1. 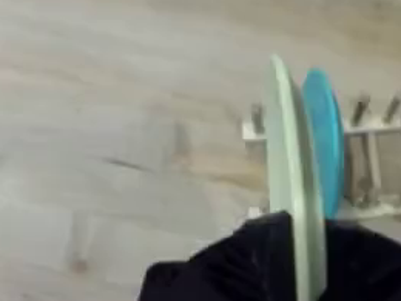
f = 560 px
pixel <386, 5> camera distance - 468 mm
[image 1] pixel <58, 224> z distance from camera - 459 mm
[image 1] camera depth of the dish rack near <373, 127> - 430 mm
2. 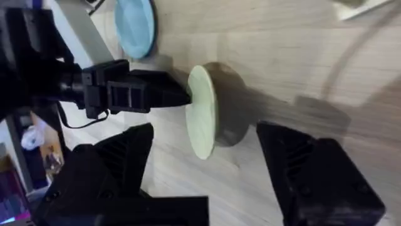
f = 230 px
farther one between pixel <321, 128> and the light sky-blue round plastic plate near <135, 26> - the light sky-blue round plastic plate near <135, 26>
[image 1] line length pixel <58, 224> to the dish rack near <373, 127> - 257 mm
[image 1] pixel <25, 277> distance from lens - 452 mm
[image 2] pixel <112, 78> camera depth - 293 mm
